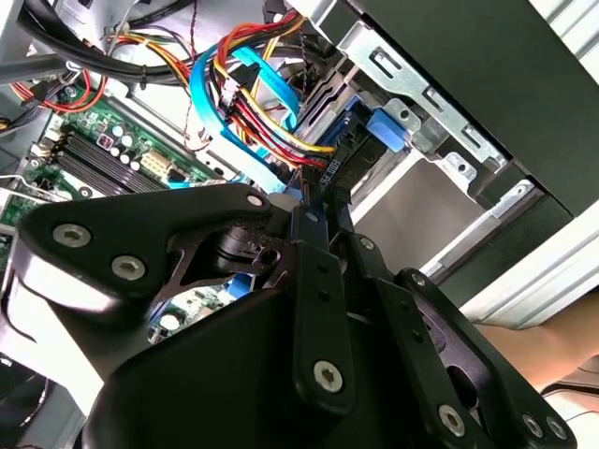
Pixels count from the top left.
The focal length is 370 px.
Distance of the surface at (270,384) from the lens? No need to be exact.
0.07 meters
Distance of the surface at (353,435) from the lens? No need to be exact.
0.06 meters
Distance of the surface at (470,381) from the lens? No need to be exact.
0.10 meters
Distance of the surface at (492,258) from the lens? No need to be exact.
0.17 meters
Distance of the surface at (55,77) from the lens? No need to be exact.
0.27 meters
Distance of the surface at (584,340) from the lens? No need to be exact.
0.41 meters
